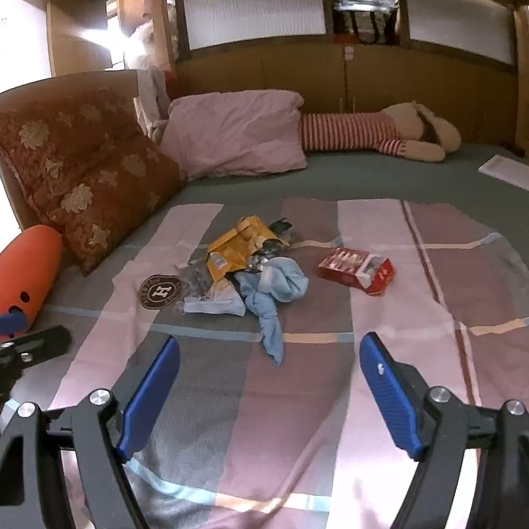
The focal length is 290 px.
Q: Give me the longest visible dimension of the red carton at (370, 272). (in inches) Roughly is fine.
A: 4
